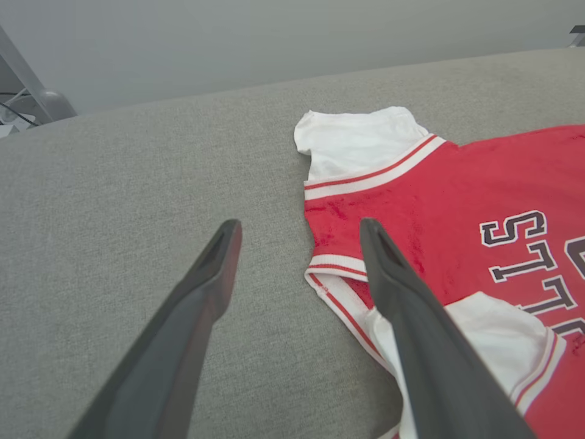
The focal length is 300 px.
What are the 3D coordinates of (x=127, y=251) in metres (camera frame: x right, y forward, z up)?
(-0.136, 0.242, -0.026)

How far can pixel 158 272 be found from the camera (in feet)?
0.77

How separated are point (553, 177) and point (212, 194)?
0.34 metres

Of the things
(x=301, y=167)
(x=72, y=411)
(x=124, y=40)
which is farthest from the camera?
(x=124, y=40)

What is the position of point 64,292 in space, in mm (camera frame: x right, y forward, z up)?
(-176, 225, -57)

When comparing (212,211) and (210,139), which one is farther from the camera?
(210,139)

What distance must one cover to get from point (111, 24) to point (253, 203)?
42.5 centimetres

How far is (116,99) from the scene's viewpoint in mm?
557

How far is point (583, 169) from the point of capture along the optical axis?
30.9cm

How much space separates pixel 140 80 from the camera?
0.53m

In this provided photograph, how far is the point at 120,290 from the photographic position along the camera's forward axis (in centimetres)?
22.6

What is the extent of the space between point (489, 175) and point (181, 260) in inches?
11.81

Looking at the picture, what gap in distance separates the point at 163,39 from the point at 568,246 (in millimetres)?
611

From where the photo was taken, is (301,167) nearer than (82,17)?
Yes

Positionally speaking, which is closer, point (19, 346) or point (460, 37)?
point (19, 346)

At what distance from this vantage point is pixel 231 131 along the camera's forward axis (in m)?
0.32

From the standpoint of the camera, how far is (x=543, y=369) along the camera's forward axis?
19.9 centimetres

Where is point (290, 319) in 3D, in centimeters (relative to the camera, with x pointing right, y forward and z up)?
(-0.1, 22.2, -7.4)

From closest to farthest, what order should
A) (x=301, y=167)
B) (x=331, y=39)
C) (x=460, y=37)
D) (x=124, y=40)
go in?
(x=301, y=167), (x=124, y=40), (x=331, y=39), (x=460, y=37)

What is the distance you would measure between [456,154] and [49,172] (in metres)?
0.41

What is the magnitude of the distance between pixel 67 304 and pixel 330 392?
0.671 feet

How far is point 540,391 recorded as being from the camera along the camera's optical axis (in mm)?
199

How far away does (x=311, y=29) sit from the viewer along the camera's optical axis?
520 millimetres
